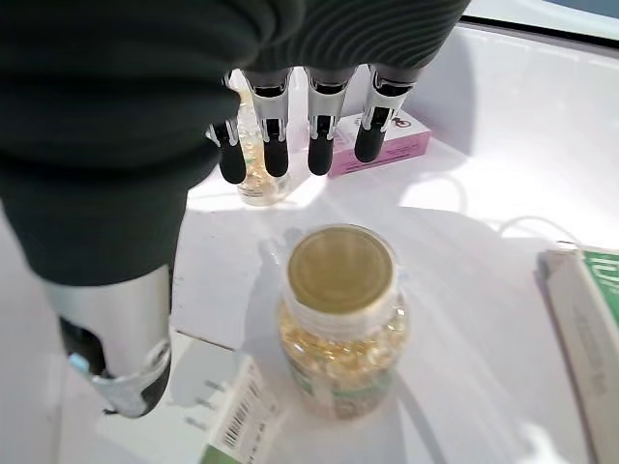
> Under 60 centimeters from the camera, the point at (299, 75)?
yes
